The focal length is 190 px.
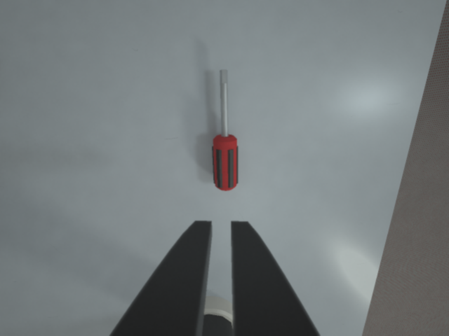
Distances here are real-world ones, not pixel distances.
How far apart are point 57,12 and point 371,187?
0.336 m

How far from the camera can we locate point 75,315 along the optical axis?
26.2 cm

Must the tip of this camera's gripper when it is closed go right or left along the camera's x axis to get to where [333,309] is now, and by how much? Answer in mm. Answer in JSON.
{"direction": "right", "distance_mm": 179}

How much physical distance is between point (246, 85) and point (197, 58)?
0.155ft

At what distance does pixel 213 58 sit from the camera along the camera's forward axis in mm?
157

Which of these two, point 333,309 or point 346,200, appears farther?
point 333,309

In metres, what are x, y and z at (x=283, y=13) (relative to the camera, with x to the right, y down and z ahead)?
(0.047, -0.124, 0.149)

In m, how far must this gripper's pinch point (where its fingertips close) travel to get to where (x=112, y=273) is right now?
0.232

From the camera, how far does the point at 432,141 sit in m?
0.909

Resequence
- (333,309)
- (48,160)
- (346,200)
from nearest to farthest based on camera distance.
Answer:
(48,160) < (346,200) < (333,309)

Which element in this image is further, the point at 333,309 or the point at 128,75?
the point at 333,309

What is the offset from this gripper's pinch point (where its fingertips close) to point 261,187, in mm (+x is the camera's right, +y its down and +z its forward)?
(42, -6, 120)

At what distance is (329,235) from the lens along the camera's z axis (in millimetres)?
243

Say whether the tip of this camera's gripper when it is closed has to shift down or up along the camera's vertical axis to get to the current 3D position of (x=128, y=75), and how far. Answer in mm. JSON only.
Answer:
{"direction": "up", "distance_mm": 106}

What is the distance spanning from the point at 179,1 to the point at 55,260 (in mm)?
301

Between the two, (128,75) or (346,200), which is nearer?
(128,75)

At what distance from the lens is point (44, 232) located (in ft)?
0.682

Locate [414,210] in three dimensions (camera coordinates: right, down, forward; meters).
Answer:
(1.081, 0.242, 1.067)

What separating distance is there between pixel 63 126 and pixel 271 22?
0.200 metres

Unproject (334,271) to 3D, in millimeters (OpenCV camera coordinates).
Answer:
(159, 151, 271)

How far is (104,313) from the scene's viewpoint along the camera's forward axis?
26.5 centimetres

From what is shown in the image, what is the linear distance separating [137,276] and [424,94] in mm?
1232

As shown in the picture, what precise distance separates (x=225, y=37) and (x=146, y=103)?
87mm

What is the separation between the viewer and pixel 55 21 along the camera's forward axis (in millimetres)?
140

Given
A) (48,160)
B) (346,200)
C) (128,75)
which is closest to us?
(128,75)

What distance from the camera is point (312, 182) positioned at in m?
0.211

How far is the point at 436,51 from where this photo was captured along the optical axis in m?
0.757
